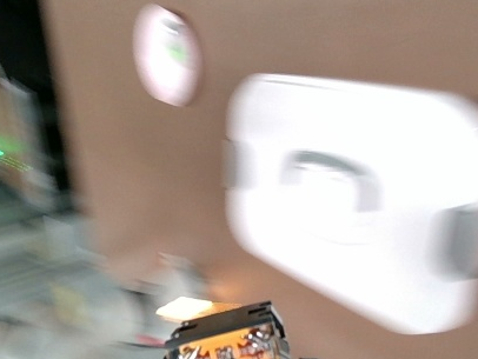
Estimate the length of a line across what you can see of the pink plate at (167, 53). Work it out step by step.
Actual size ≈ 18.5 cm
Edge pixels: (167, 10), (167, 102)
Apparent size = 102 − 10 = 92 px
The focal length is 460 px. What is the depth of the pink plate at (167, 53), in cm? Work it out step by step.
Depth = focal length × actual size ÷ apparent size = 460 × 18.5 ÷ 92 = 92.5 cm
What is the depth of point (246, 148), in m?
0.58
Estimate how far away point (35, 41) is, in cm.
161.6
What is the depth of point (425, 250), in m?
0.41
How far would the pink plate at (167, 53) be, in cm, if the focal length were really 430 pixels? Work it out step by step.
Depth = focal length × actual size ÷ apparent size = 430 × 18.5 ÷ 92 = 86.5 cm
